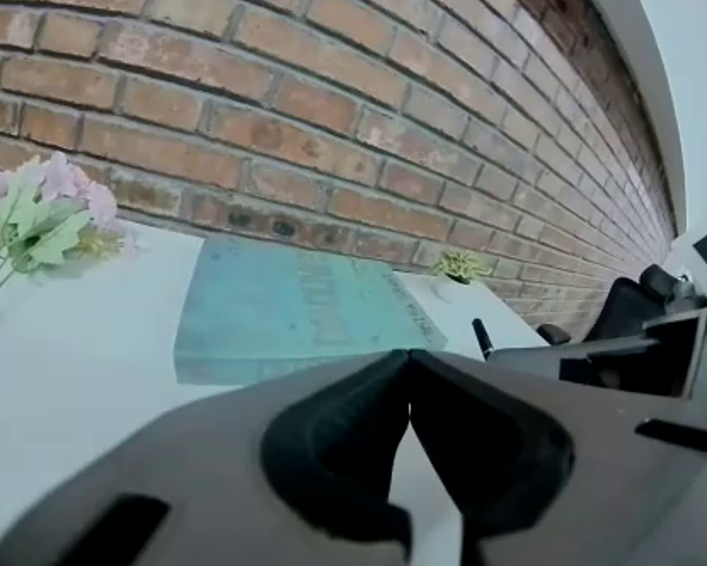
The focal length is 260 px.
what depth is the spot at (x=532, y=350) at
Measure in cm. 11.6 cm
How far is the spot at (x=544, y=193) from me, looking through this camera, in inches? 18.4 in
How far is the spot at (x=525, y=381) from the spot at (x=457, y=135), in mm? 399 mm
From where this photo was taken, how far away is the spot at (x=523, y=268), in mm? 601 mm
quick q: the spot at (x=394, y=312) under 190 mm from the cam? No
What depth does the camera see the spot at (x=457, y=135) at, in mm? 342 mm
